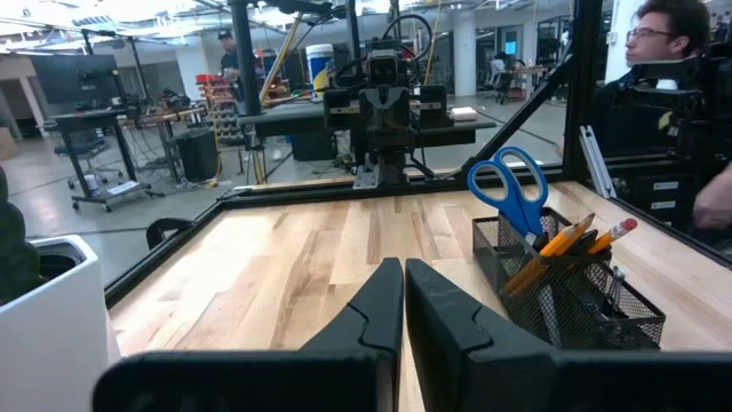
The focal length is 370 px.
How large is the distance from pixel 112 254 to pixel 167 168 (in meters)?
1.610

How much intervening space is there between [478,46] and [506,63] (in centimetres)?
29.7

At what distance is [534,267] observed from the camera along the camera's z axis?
293mm

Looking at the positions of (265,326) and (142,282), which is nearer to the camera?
(265,326)

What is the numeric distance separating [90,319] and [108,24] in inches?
155.63

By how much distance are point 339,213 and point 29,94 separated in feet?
14.894

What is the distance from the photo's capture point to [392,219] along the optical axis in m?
0.501

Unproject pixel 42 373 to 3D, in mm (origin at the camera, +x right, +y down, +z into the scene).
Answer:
(-215, 108, 241)

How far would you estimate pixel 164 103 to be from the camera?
11.400 ft

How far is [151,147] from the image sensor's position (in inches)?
146.77

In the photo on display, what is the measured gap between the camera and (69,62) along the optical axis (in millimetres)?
3016

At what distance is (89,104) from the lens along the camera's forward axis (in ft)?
10.436

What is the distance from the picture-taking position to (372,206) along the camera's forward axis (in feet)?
1.795

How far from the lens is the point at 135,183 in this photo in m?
3.160

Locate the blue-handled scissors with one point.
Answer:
(511,189)

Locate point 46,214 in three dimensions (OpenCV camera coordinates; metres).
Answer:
(-2.574, 0.040, 2.916)

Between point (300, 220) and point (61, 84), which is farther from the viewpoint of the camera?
point (61, 84)

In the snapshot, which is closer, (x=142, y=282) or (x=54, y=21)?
(x=142, y=282)
